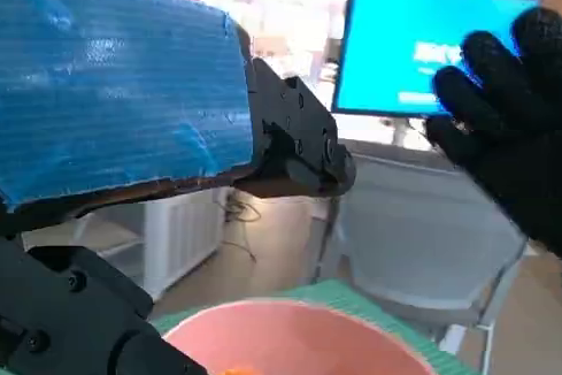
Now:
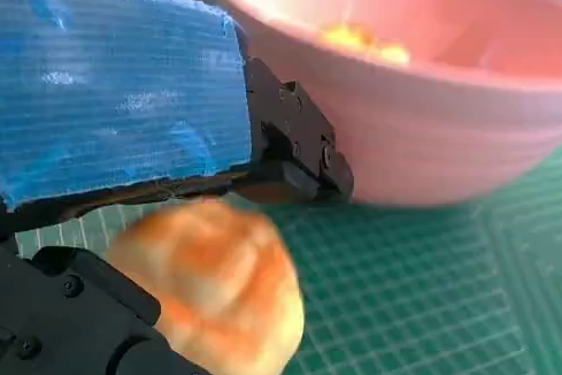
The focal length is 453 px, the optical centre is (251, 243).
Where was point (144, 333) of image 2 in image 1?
on the gripper
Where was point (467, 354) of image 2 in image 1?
out of view
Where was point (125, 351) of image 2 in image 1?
on the gripper
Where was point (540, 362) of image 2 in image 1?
out of view
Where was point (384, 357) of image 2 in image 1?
out of view
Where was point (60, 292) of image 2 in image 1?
on the gripper
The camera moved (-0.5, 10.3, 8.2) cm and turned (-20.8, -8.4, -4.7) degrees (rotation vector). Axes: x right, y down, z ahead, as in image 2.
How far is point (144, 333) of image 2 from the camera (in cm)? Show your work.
Same point in image 1: it moves with the camera, so can't triangulate
Depth ≈ 8.7 cm
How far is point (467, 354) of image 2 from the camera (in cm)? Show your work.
Same point in image 1: out of view, so can't triangulate
Depth ≈ 18.1 cm
